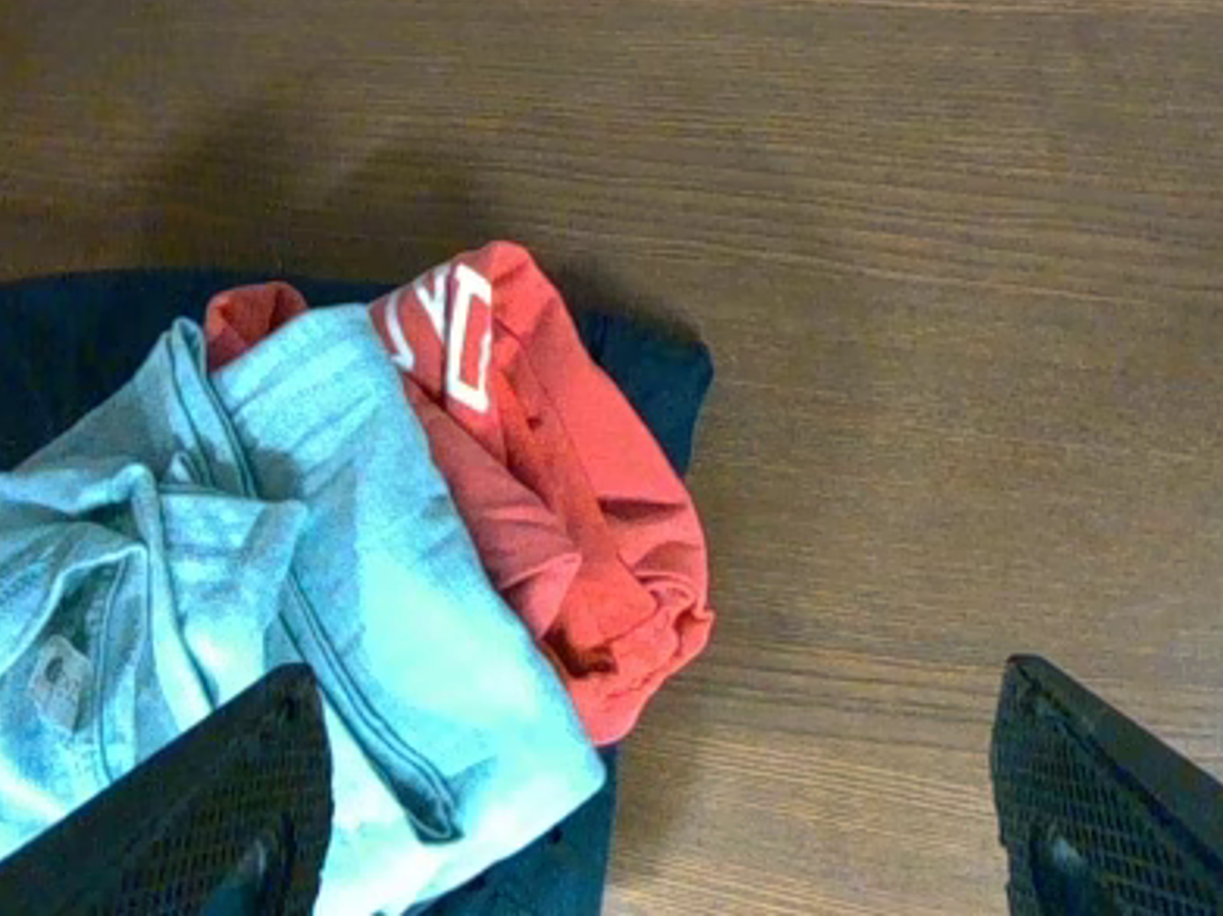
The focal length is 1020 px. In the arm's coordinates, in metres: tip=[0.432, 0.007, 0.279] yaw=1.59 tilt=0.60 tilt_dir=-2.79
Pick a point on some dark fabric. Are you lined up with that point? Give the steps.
Dark fabric: pixel (64, 326)
Where the gripper would land if lowered straight down: (831, 532)
Gap right in the image ~ -0.281 m
Gap up in the image ~ 0.072 m
Image right, in the arm's axes = (cos(yaw), sin(yaw)) = (cos(1.59), sin(1.59)) = (-0.019, 1.000)
Image up, in the arm's axes = (-sin(yaw), cos(yaw)) = (-1.000, -0.019)
Move = gap right * image right + gap up * image up = -0.281 * (-0.019, 1.000) + 0.072 * (-1.000, -0.019) = (-0.067, -0.282) m
Target = tip + move = (0.432, 0.007) + (-0.067, -0.282) = (0.365, -0.275) m
Distance to move = sqrt((-0.067)**2 + (-0.282)**2) = 0.290 m
Lined up (within 0.02 m)? 0.290 >= 0.02, so no
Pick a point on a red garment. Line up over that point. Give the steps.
Red garment: pixel (558, 473)
Where the gripper would land if lowered straight down: (831, 532)
Gap right in the image ~ -0.084 m
Gap up in the image ~ 0.021 m
Image right, in the arm's axes = (cos(yaw), sin(yaw)) = (cos(1.59), sin(1.59)) = (-0.019, 1.000)
Image up, in the arm's axes = (-sin(yaw), cos(yaw)) = (-1.000, -0.019)
Move = gap right * image right + gap up * image up = -0.084 * (-0.019, 1.000) + 0.021 * (-1.000, -0.019) = (-0.019, -0.084) m
Target = tip + move = (0.432, 0.007) + (-0.019, -0.084) = (0.413, -0.077) m
Distance to move = sqrt((-0.019)**2 + (-0.084)**2) = 0.086 m
Lined up before the move (within 0.02 m)? 0.086 >= 0.02, so no
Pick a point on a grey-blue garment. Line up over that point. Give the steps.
Grey-blue garment: pixel (223, 539)
Where the gripper would land if lowered straight down: (831, 532)
Gap right in the image ~ -0.151 m
Gap up in the image ~ 0.002 m
Image right, in the arm's axes = (cos(yaw), sin(yaw)) = (cos(1.59), sin(1.59)) = (-0.019, 1.000)
Image up, in the arm's axes = (-sin(yaw), cos(yaw)) = (-1.000, -0.019)
Move = gap right * image right + gap up * image up = -0.151 * (-0.019, 1.000) + 0.002 * (-1.000, -0.019) = (0.001, -0.151) m
Target = tip + move = (0.432, 0.007) + (0.001, -0.151) = (0.433, -0.144) m
Distance to move = sqrt(0.001**2 + (-0.151)**2) = 0.151 m
Lined up before the move (within 0.02 m)? 0.151 >= 0.02, so no
